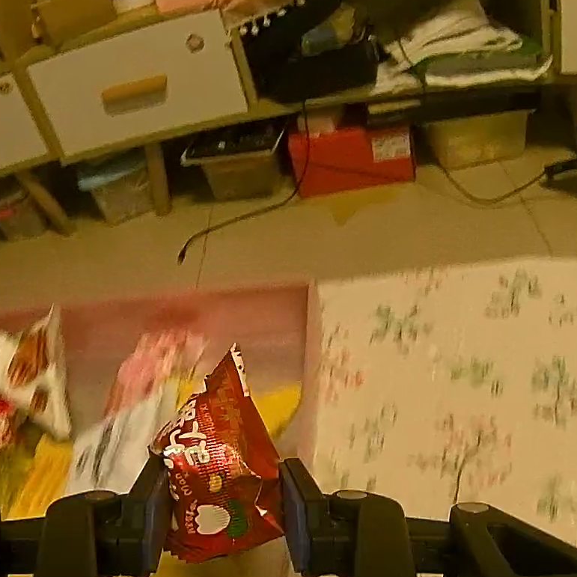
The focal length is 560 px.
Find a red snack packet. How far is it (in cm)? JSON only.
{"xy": [220, 469], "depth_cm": 13.5}
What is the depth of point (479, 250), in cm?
81.5
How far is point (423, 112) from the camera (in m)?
0.879
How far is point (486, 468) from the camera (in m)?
0.253
